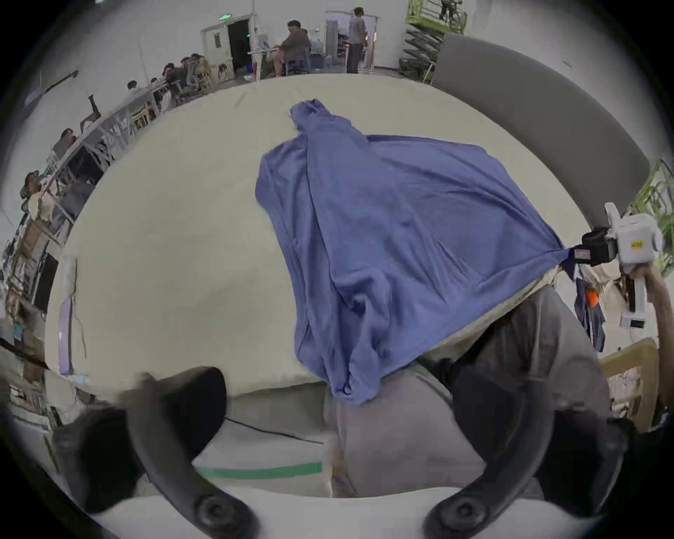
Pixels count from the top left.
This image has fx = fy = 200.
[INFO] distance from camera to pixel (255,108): 46.7 centimeters
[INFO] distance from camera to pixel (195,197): 28.1 centimeters
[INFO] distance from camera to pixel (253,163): 30.9 centimeters
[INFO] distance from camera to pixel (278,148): 33.2 centimeters
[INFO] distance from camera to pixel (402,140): 36.6 centimeters
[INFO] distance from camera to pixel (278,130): 37.1 centimeters
